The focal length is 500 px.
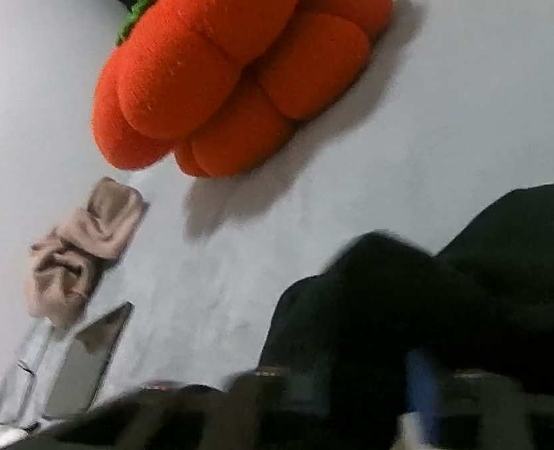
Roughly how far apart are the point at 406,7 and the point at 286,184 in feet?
0.91

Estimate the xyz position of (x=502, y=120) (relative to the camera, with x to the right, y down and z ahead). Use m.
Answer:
(0.143, -0.068, 0.291)

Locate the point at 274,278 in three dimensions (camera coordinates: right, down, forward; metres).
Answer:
(-0.002, 0.042, 0.395)

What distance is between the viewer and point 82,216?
908 millimetres

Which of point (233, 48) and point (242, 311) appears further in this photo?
point (233, 48)

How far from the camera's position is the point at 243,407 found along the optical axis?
85mm

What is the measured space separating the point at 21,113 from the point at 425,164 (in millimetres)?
2031

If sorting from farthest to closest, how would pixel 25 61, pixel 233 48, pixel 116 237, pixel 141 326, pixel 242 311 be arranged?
1. pixel 25 61
2. pixel 116 237
3. pixel 141 326
4. pixel 233 48
5. pixel 242 311

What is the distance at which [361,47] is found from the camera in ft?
1.66

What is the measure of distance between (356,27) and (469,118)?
0.24 meters

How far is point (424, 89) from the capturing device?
1.299 feet

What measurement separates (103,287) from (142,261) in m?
0.17

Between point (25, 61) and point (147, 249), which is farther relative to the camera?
point (25, 61)

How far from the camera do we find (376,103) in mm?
446

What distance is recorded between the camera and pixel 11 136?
183.2 cm

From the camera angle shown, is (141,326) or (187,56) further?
(141,326)

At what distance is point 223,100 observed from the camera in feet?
1.65

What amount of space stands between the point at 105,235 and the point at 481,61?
0.74 meters

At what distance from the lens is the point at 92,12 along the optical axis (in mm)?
2323

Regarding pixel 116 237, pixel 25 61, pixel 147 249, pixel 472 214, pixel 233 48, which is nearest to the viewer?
pixel 472 214

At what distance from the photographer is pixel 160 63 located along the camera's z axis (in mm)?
446

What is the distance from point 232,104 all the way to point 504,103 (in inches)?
12.22

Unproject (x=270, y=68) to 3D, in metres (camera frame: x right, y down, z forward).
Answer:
(-0.011, -0.166, 0.512)
